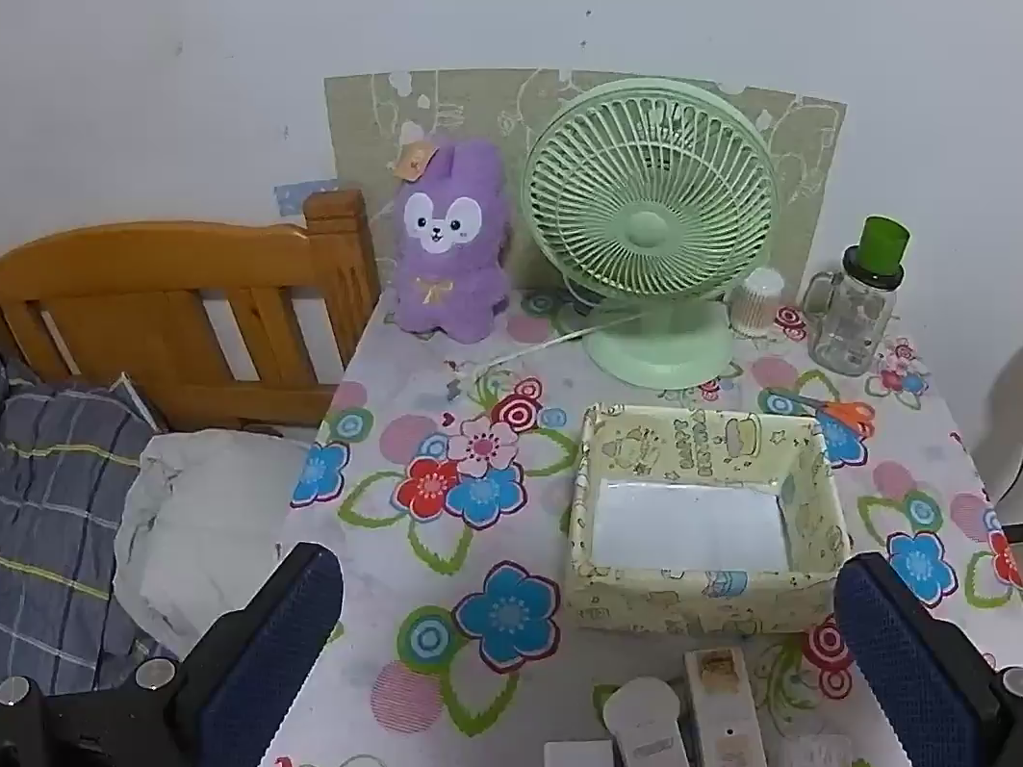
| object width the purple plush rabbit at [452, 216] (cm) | 11.7 |
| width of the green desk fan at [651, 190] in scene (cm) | 21.3 |
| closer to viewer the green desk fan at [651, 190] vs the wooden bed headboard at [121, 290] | green desk fan |
